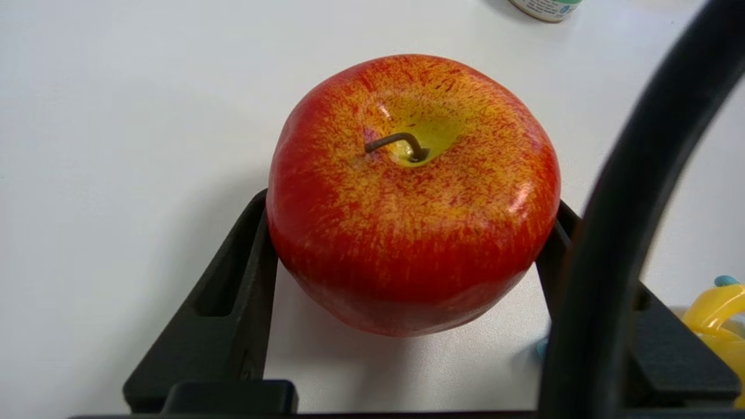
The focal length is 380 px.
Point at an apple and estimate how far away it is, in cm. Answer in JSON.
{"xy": [410, 192], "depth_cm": 7.6}
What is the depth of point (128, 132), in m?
0.143
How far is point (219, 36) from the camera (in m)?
0.172
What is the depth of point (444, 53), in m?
0.207
